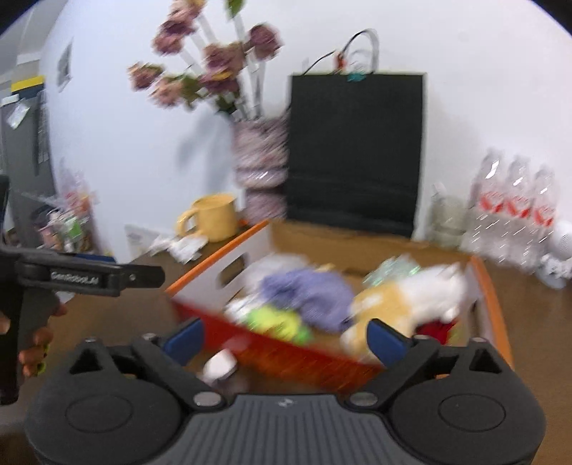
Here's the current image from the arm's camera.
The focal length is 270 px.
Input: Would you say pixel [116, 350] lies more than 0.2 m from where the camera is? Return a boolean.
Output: false
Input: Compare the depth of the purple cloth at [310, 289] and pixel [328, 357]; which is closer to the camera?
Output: pixel [328, 357]
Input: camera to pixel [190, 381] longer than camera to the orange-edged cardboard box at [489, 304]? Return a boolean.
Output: false
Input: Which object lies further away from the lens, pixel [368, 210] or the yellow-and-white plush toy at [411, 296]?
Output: Pixel [368, 210] is the farther one.
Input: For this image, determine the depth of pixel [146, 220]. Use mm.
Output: 1039 mm.
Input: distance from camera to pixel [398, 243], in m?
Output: I'd estimate 0.355 m.
